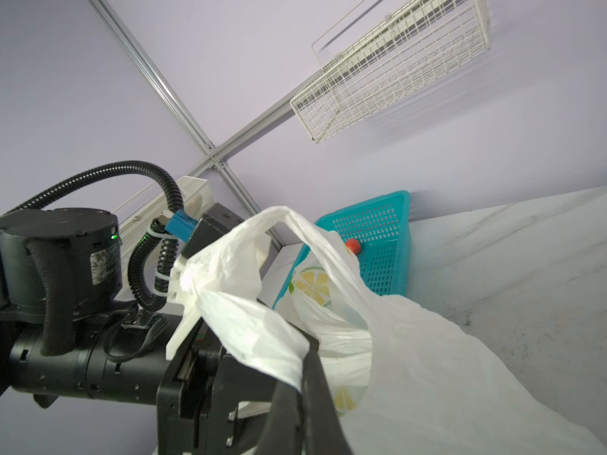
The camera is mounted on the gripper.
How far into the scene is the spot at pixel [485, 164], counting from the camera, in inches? about 20.2 inches
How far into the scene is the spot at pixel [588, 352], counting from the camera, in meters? about 0.305 meters
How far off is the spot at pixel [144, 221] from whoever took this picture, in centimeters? about 66.0 centimeters
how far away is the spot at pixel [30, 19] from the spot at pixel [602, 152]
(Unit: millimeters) about 1187 millimeters
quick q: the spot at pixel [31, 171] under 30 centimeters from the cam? nope
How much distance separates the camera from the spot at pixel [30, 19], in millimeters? about 571 millimeters
